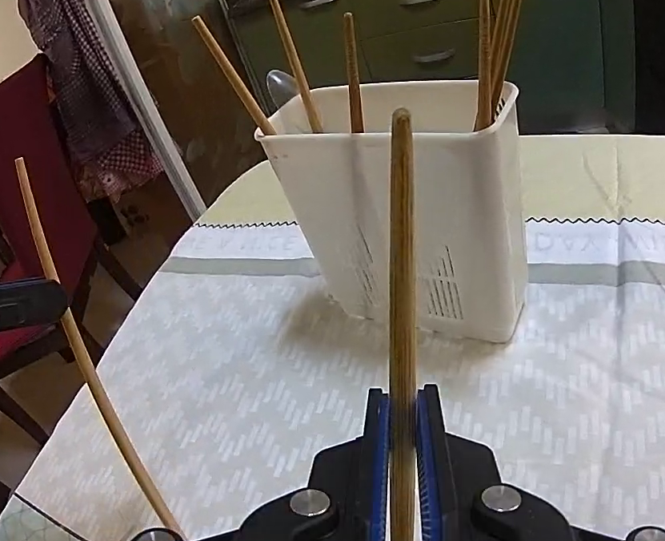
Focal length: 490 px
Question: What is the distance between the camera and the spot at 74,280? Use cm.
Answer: Around 119.8 cm.

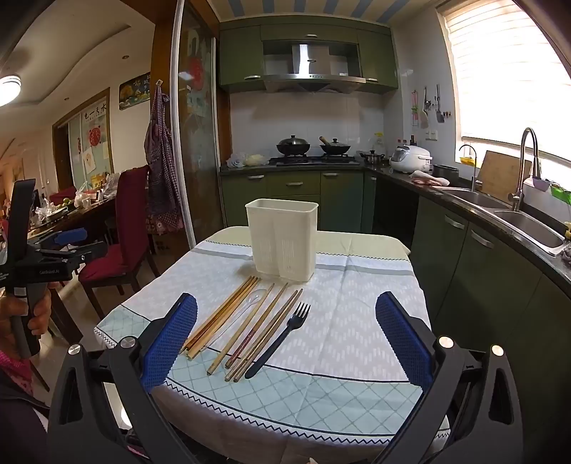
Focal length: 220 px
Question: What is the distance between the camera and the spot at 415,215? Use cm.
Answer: Around 106.5 cm.

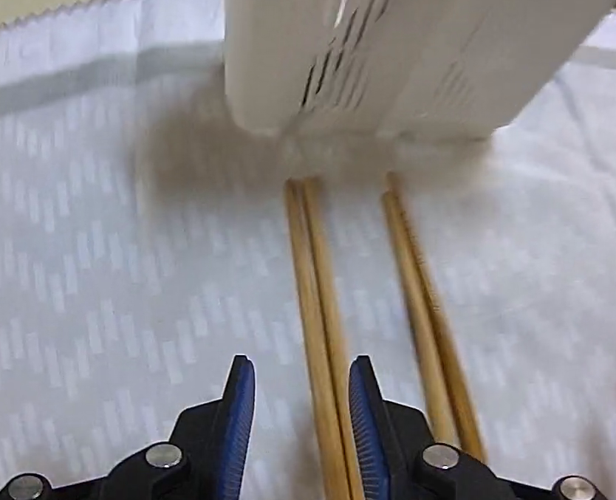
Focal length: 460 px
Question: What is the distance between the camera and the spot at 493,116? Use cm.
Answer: Around 19.5 cm.

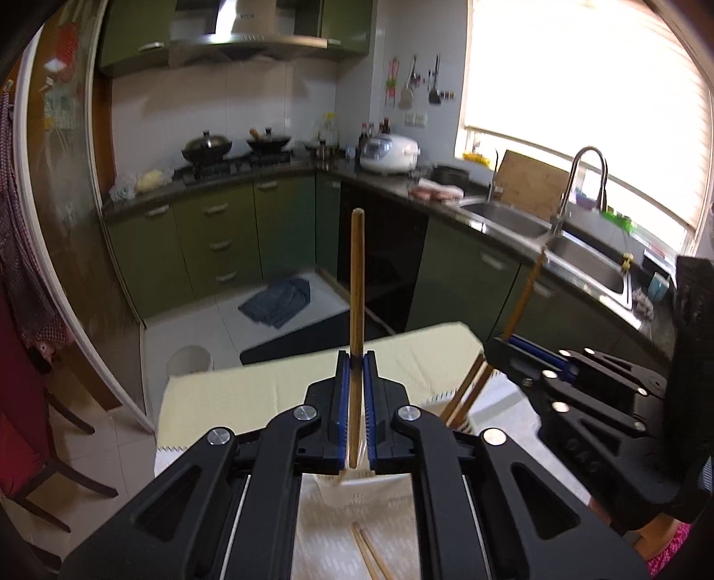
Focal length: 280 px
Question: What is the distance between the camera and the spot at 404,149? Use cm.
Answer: Around 131.1 cm.

